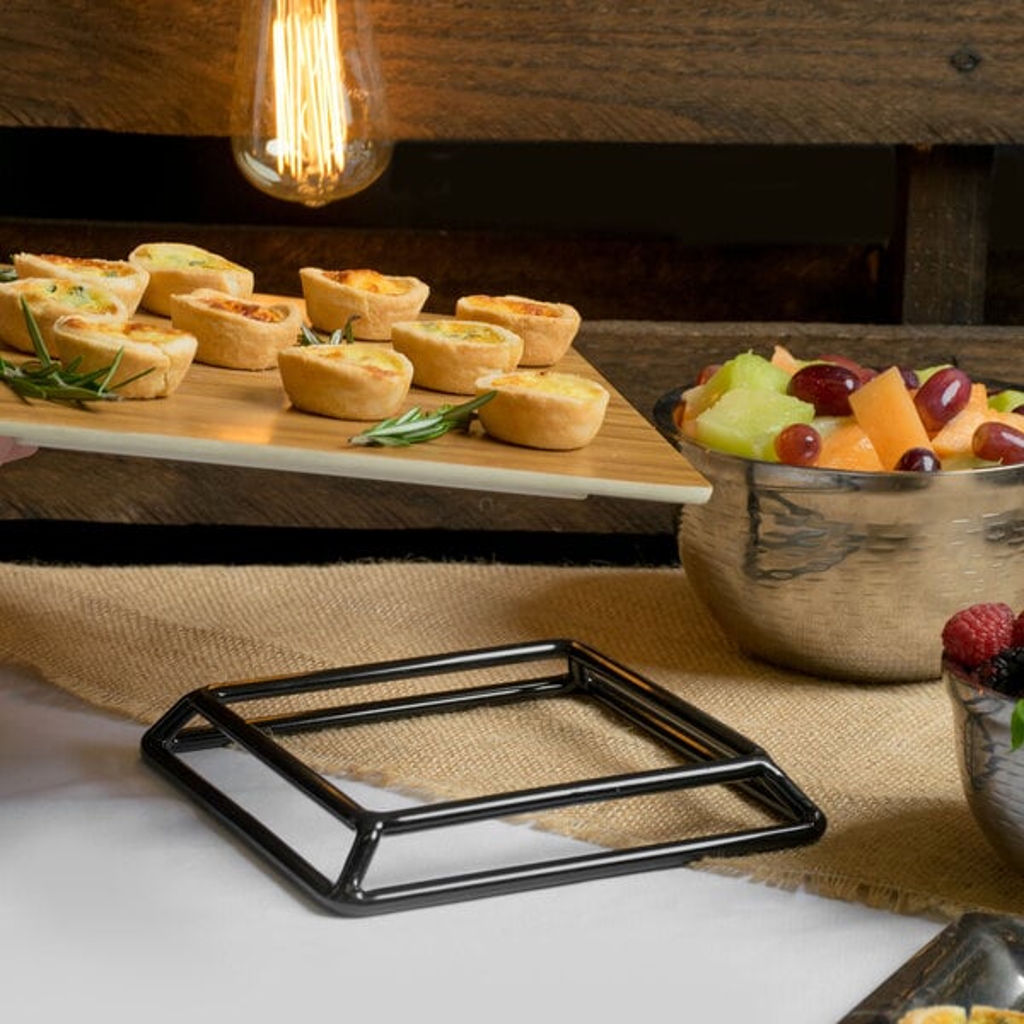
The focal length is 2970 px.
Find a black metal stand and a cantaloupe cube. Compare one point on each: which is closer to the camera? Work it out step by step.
Black metal stand: at (372, 830), depth ≈ 91.6 cm
Cantaloupe cube: at (890, 417), depth ≈ 105.9 cm
Depths: 91.6 < 105.9
Closer to the camera: black metal stand
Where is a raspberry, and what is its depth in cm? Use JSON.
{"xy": [978, 634], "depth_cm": 91.1}
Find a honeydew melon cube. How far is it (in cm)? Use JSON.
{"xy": [750, 422], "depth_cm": 107.2}
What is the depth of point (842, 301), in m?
1.400
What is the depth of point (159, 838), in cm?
96.1
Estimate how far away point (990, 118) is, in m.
1.278
